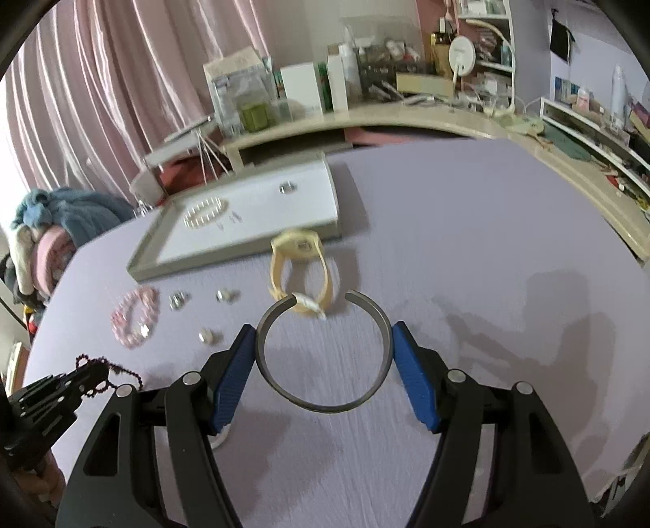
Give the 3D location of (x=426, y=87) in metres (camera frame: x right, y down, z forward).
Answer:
(0.368, -0.642, 0.686)

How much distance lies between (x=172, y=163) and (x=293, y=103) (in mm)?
536

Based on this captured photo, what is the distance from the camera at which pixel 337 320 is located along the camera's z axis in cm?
19.9

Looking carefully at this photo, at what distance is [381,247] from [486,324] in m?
0.125

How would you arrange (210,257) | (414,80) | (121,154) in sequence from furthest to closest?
(121,154)
(414,80)
(210,257)

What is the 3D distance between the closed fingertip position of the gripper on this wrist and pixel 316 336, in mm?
67

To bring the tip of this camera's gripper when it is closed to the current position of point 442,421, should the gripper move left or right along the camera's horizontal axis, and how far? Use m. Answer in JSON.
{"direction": "right", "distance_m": 0.033}

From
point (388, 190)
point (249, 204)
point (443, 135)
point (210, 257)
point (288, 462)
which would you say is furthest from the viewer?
point (443, 135)

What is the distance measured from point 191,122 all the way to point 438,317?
1.106 metres

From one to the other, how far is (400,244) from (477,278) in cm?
8.5

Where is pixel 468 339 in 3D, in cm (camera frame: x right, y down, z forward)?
(11.0, 5.8, 16.3)

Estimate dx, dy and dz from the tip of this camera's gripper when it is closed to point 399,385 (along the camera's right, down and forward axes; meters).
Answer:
(0.050, 0.047, 0.025)

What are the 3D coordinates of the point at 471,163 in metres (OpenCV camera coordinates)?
(0.240, -0.164, 0.336)

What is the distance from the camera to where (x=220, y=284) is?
9.87 inches

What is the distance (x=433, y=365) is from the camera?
0.077m

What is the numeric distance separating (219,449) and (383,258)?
0.219 metres

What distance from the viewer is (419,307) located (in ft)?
0.629

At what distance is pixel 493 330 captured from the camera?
16.2cm

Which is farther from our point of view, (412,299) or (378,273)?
(378,273)

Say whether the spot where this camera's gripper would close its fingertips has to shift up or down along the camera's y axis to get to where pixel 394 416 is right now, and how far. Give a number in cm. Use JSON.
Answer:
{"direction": "down", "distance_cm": 6.5}

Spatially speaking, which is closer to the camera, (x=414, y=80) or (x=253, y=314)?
(x=253, y=314)

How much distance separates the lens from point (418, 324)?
18.2 cm

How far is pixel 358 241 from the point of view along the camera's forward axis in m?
0.257

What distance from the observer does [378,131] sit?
65.0 centimetres

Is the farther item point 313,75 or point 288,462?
point 313,75

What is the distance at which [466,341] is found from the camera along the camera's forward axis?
0.162m

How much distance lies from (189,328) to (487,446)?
272 millimetres
